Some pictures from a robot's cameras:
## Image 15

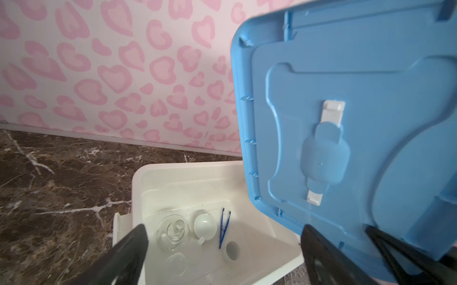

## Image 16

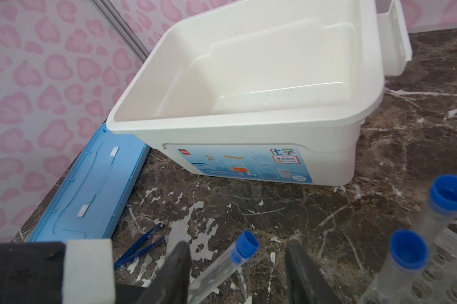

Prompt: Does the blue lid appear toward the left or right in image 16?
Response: right

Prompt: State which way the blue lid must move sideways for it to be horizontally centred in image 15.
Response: left

